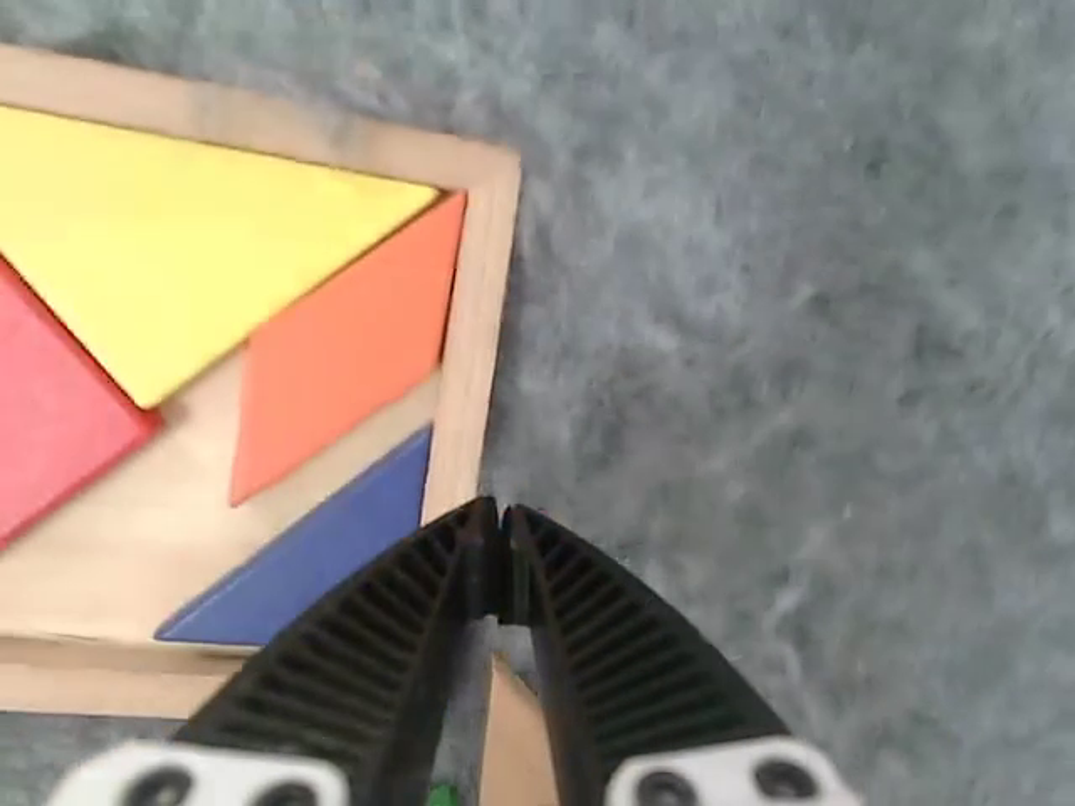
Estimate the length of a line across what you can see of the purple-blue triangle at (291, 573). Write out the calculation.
Physical size ~ 5.7 cm
Opposite edges: (201, 642), (426, 472)
Size in pixels = sqrt((426 - 201)**2 + (642 - 472)**2) = 282 px
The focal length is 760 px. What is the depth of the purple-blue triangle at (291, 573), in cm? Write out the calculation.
Depth = focal length * physical size / size in pixels = 760 * 5.7 / 282 = 15.4 cm
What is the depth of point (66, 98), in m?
0.140
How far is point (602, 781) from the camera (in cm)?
7.7
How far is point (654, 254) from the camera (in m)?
0.166
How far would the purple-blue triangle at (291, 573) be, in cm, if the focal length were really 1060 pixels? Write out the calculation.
Depth = focal length * physical size / size in pixels = 1060 * 5.7 / 282 = 21.4 cm
